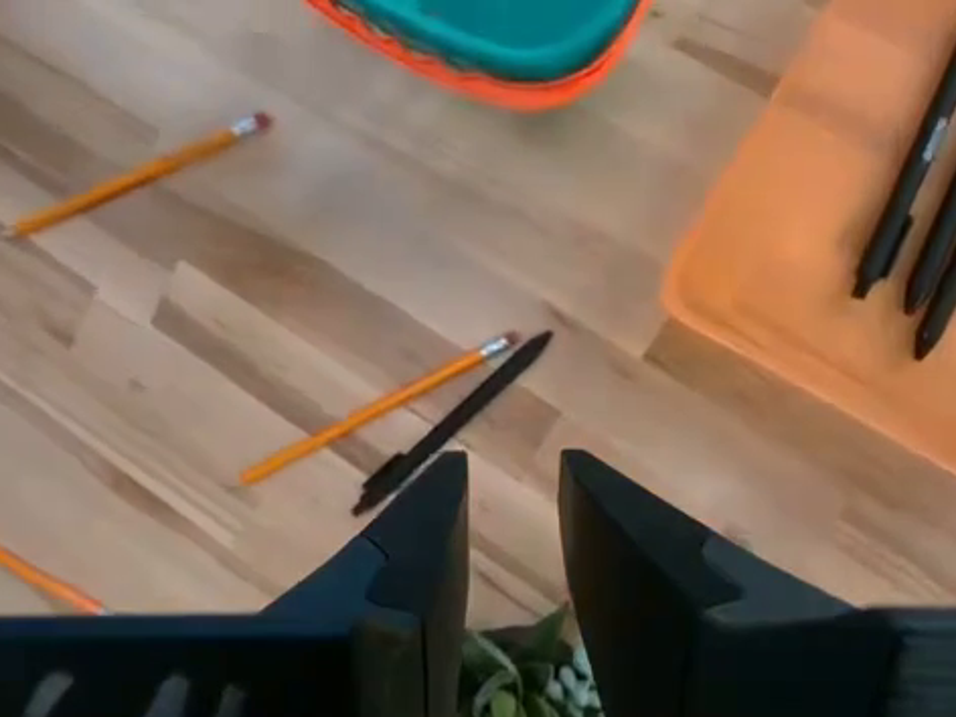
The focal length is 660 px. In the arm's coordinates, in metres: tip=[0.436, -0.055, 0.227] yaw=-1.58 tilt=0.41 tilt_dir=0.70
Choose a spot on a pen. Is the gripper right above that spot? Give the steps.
Pen: pixel (450, 424)
Going straight down, the gripper lands at: (603, 381)
Gap right in the picture ≈ -0.079 m
Gap up in the picture ≈ -0.025 m
Picture right, in the arm's axes = (cos(yaw), sin(yaw)) = (cos(-1.58), sin(-1.58)) = (-0.009, -1.000)
Picture up, in the arm's axes = (-sin(yaw), cos(yaw)) = (1.000, -0.009)
Move = gap right · picture right + gap up · picture up = -0.079 · (-0.009, -1.000) + (-0.025) · (1.000, -0.009) = (-0.024, 0.079) m
New position = tip + move = (0.436, -0.055) + (-0.024, 0.079) = (0.412, 0.024) m
Distance to move = √((-0.024)² + 0.079²) = 0.083 m
Lined up (within 0.02 m)? 0.083 ≥ 0.02, so no
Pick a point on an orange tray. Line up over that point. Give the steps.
Orange tray: pixel (851, 304)
Going straight down, the gripper lands at: (603, 381)
Gap right in the picture ≈ 0.113 m
Gap up in the picture ≈ 0.038 m
Picture right, in the arm's axes = (cos(yaw), sin(yaw)) = (cos(-1.58), sin(-1.58)) = (-0.009, -1.000)
Picture up, in the arm's axes = (-sin(yaw), cos(yaw)) = (1.000, -0.009)
Move = gap right · picture right + gap up · picture up = 0.113 · (-0.009, -1.000) + 0.038 · (1.000, -0.009) = (0.037, -0.113) m
New position = tip + move = (0.436, -0.055) + (0.037, -0.113) = (0.473, -0.168) m
Distance to move = √(0.037² + (-0.113)²) = 0.119 m
Lined up to begin with (within 0.02 m)? 0.119 ≥ 0.02, so no
